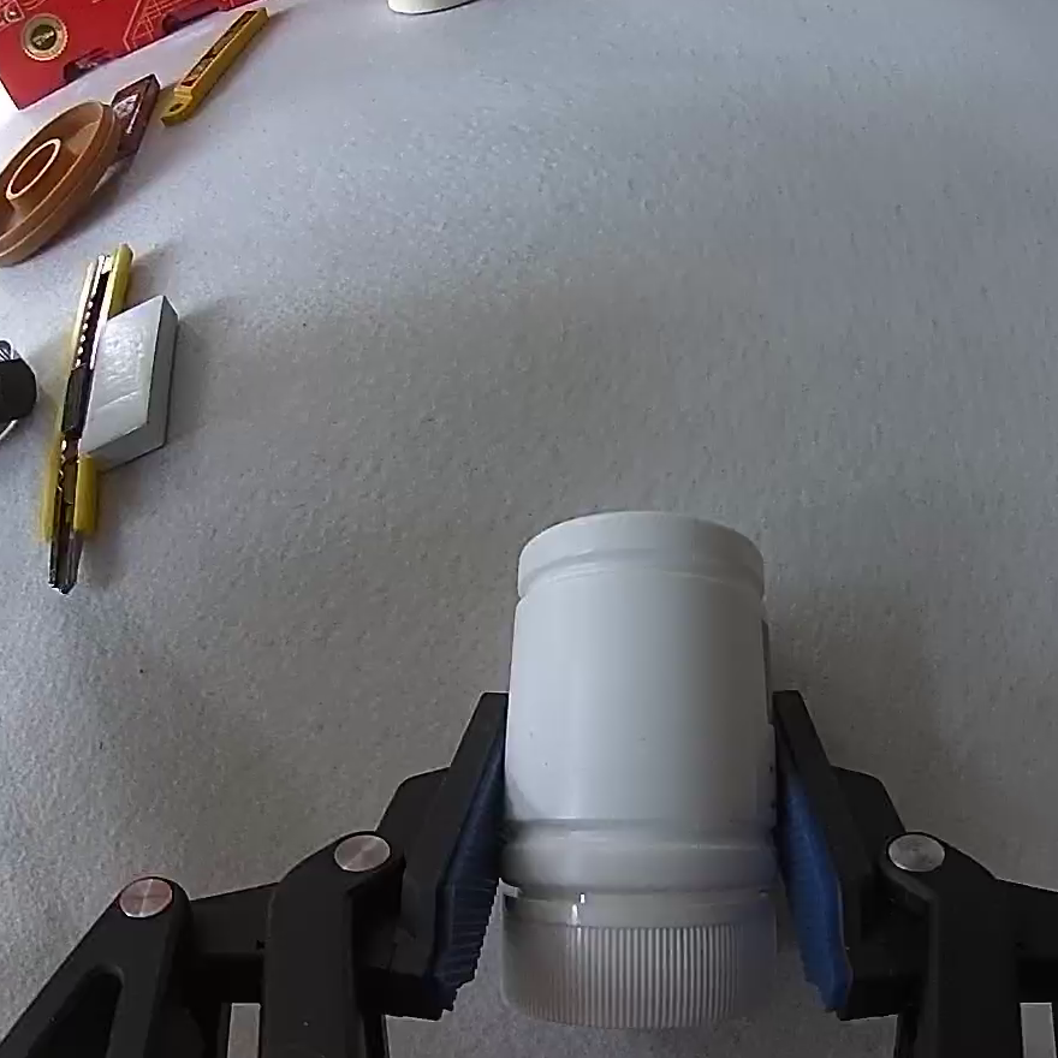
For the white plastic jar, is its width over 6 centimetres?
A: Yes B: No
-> B
